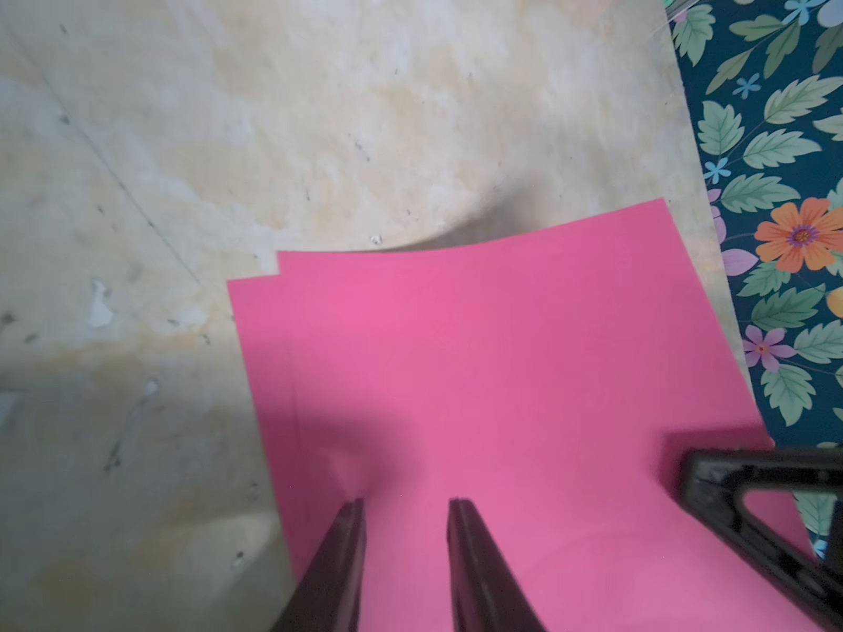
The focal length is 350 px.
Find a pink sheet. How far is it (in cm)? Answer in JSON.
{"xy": [508, 374], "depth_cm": 12.8}
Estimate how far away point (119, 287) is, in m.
0.08
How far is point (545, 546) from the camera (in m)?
0.12
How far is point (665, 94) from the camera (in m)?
0.41
